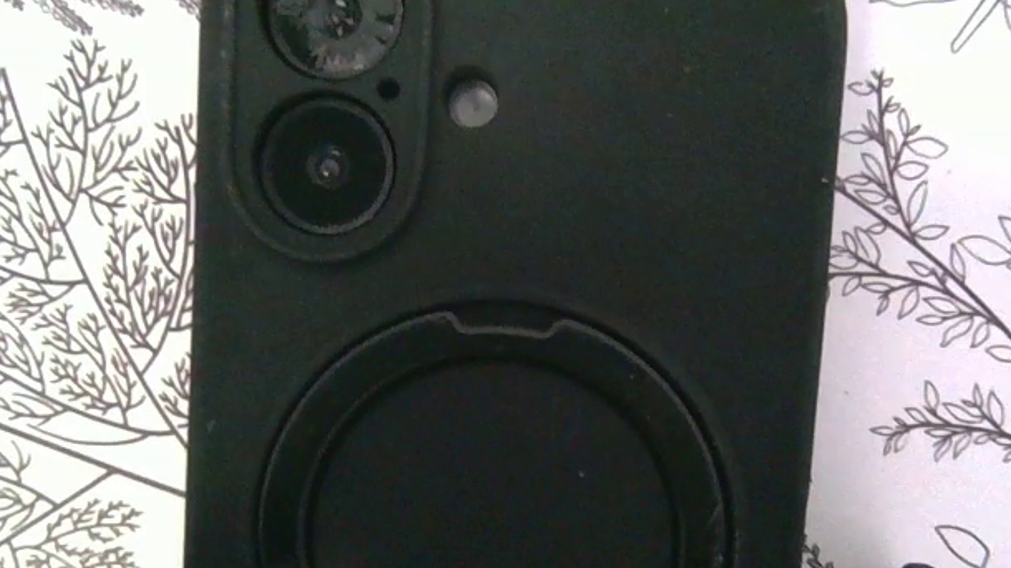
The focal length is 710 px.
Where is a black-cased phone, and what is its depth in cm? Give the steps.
Location: (517, 141)
Endpoints: (193, 345), (817, 365)
Apparent size = √((817 − 193)² + (365 − 345)²) = 624 px
Physical size ≈ 7.6 cm
Depth = focal length × physical size ÷ apparent size = 710 × 7.6 ÷ 624 = 8.6 cm
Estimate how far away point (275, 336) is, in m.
0.086
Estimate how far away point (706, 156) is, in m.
0.084
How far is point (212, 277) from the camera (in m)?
0.086
